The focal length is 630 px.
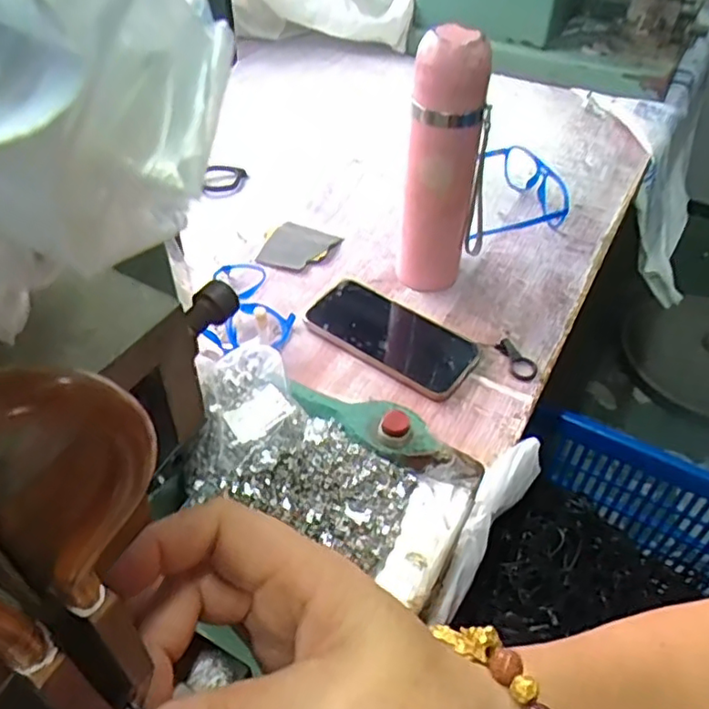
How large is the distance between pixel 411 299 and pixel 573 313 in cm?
16.3

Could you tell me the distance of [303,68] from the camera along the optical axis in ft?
3.66

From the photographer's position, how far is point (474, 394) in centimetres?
55.3

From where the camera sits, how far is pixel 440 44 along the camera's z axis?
1.604 feet

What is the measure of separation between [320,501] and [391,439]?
6.6 cm

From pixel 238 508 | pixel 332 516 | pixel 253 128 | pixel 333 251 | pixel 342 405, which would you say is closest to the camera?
pixel 238 508

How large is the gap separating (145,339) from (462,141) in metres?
0.44

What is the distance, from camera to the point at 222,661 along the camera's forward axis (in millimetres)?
225

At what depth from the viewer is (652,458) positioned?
922 mm

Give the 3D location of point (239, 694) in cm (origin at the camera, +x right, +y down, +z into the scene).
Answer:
(-3.5, 10.3, 18.9)

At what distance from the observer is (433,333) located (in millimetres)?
601

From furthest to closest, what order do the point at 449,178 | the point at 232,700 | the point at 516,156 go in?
the point at 516,156 → the point at 449,178 → the point at 232,700

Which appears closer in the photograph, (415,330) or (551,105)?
(415,330)

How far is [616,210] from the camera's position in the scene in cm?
76.1

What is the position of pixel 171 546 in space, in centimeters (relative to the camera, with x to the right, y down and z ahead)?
(-5.8, 6.1, 20.0)

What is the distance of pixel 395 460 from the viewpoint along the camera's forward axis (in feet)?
1.38

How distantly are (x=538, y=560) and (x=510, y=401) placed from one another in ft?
1.21

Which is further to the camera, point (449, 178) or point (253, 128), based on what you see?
point (253, 128)

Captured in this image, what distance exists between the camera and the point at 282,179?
1274 millimetres

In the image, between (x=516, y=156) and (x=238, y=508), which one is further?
(x=516, y=156)

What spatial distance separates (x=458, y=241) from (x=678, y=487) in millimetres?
581

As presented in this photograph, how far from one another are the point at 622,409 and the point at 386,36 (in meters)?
1.01

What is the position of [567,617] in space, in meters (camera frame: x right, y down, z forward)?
(0.262, 0.324, 0.772)
